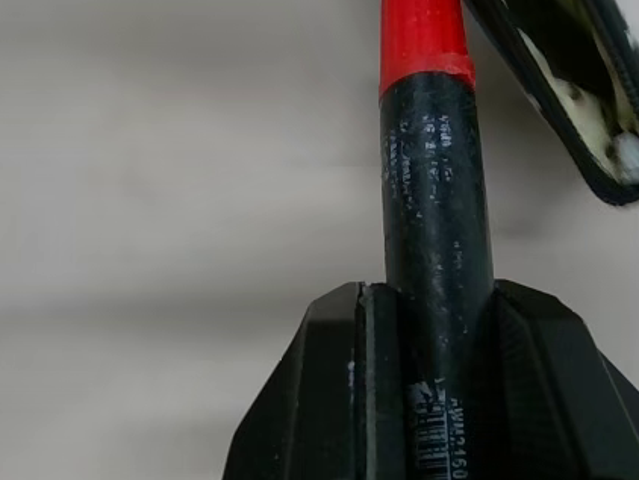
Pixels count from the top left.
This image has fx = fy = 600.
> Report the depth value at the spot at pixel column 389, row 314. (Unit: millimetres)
Maybe 81 millimetres.
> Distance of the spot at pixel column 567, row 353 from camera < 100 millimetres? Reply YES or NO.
YES.
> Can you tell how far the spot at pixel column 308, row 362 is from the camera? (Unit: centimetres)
About 7.0 centimetres from the camera.
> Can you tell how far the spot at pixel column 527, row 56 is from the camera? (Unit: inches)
Depth: 5.6 inches.
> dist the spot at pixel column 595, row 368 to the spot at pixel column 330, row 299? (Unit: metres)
Somewhere around 0.036 metres.
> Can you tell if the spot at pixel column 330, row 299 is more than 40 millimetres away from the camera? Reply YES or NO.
YES.
